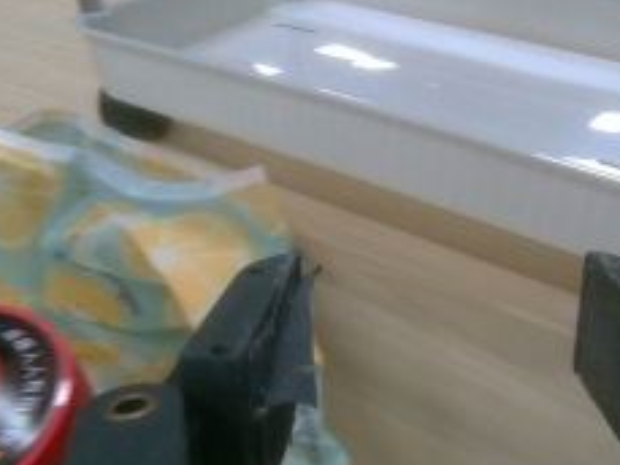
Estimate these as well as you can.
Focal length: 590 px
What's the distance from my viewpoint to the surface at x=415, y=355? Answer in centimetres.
22.4 centimetres
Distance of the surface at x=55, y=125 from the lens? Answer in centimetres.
30.7 centimetres
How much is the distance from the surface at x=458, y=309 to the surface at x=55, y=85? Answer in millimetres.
332 millimetres
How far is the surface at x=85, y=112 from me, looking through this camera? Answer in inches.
15.8 inches
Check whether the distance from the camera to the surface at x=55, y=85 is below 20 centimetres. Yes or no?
no
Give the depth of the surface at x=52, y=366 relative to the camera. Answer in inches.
5.4 inches
